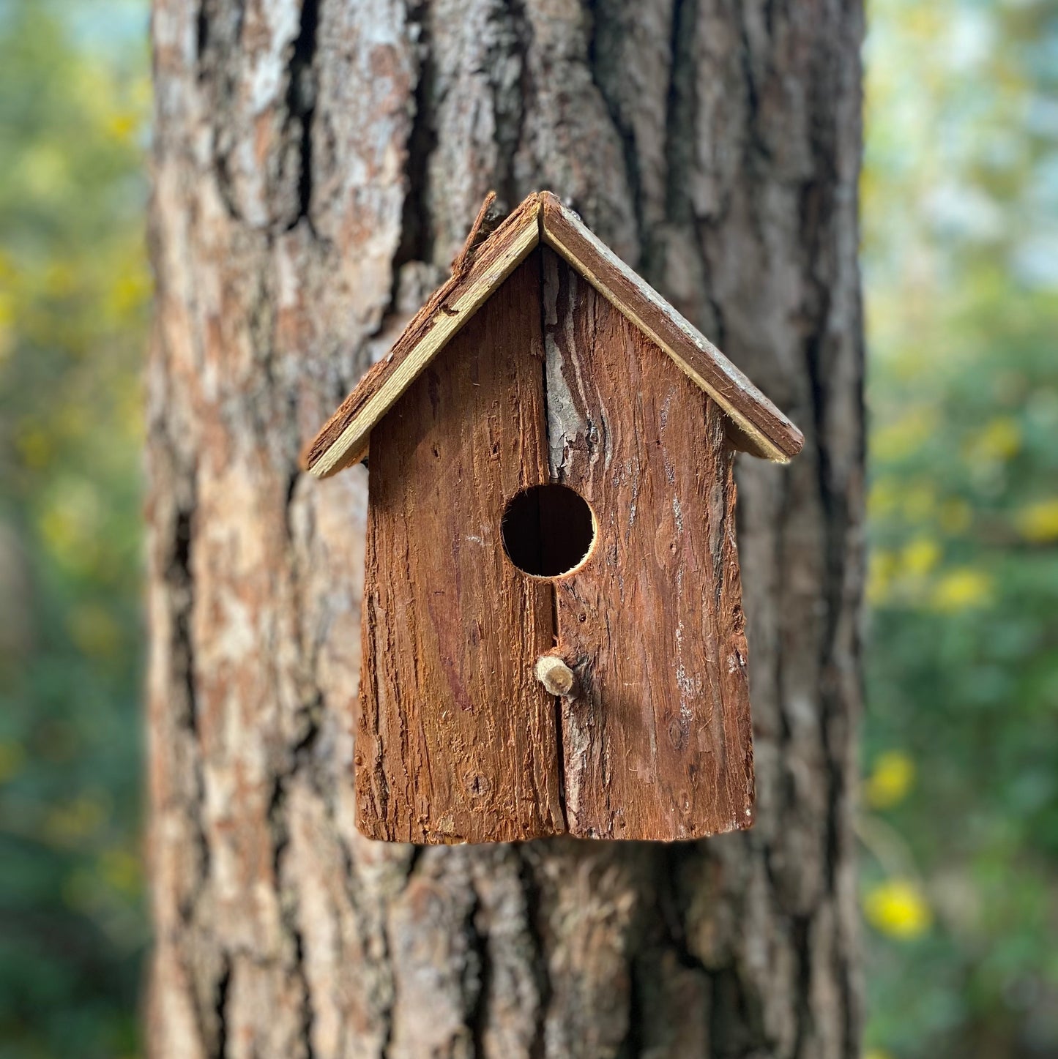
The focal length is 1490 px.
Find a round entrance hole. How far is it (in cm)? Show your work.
Pixel: (548, 530)
Endpoints: (512, 563), (583, 498)
Size in pixels = sqrt((583 - 512)^2 + (563 - 498)^2) = 96 px
True size ≈ 3.4 cm
Distance from the camera = focal length * true size / size in pixels = 1490 * 3.4 / 96 = 52.8 cm
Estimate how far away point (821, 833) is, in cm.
63.9
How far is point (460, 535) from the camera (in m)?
0.471
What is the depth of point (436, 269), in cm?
56.0
